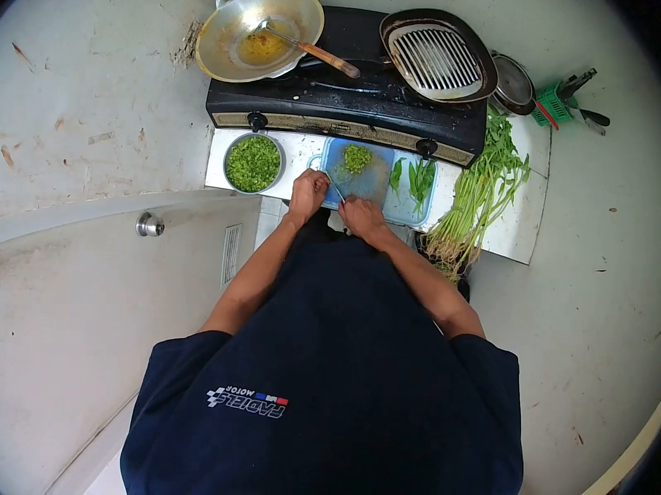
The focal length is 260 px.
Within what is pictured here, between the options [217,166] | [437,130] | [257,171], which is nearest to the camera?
[437,130]

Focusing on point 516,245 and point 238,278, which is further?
point 516,245

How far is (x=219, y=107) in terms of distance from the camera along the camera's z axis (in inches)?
21.07

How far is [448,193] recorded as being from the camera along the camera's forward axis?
2.159ft

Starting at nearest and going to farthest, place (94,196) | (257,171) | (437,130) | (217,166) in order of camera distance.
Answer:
(94,196)
(437,130)
(257,171)
(217,166)

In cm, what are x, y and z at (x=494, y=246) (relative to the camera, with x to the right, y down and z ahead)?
(51.8, -0.8, 68.1)

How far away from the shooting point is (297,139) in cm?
65.4

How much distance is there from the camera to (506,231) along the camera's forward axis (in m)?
0.669

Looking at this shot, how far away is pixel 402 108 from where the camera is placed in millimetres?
506

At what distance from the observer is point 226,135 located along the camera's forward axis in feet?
2.159

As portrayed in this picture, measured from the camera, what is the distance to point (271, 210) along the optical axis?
164.4 centimetres

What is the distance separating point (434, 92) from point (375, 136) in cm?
18.5

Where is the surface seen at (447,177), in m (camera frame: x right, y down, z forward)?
(0.334, -0.200, 0.648)

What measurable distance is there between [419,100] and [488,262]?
73.2 cm

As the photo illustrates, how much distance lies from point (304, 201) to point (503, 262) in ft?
2.572

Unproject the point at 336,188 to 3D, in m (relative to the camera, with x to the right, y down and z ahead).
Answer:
(0.018, -0.152, 0.647)

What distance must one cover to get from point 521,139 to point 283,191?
796 mm

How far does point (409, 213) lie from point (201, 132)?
62.9cm

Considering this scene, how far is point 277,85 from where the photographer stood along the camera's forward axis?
50.4 centimetres

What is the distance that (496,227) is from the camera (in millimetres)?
665

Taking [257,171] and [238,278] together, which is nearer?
[238,278]

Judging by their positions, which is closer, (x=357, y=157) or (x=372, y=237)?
(x=372, y=237)

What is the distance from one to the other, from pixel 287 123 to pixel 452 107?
16.02 inches
